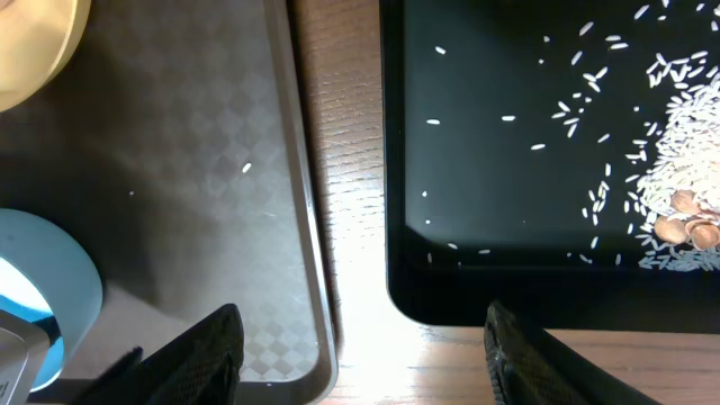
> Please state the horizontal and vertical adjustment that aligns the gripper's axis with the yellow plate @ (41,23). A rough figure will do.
Left: 16 centimeters, up: 8 centimeters
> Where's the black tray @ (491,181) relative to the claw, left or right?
Right
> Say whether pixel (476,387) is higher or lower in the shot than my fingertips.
Lower
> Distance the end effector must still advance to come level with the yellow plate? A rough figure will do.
13 centimeters
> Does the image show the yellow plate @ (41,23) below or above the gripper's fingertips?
Above
